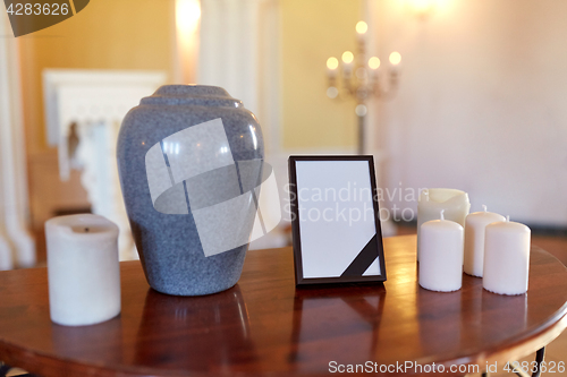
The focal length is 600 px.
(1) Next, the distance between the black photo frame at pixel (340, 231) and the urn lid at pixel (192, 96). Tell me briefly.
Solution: Around 273 mm.
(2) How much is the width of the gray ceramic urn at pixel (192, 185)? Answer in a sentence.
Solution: My estimate is 168 mm.
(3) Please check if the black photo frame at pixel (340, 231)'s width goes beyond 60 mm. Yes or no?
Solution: Yes
